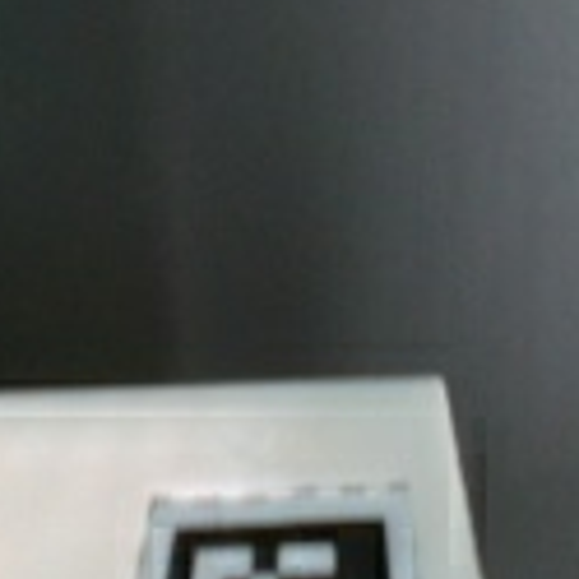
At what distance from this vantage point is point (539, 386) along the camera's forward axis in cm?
14.1

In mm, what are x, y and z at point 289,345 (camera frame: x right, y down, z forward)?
(0, 6, 134)

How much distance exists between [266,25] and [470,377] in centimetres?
5.4

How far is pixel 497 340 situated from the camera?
13.8cm

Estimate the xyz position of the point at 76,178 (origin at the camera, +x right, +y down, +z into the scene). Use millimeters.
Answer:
(-35, -10, 126)

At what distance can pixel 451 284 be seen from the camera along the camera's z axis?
0.135 metres

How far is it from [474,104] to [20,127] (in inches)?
3.04

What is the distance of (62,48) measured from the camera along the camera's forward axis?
0.403ft

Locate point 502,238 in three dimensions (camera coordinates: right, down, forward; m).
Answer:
(0.040, -0.005, 0.135)

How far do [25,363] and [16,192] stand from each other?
0.017 m

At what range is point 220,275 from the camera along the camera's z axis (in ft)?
0.430

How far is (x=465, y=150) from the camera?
0.431 feet

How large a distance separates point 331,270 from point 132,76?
0.039 m

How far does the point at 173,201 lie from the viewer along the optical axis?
12.8 cm

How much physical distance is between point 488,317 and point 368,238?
0.026 m

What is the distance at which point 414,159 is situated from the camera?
0.429 feet

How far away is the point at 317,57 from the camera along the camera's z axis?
0.126 metres

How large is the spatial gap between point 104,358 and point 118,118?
24 mm
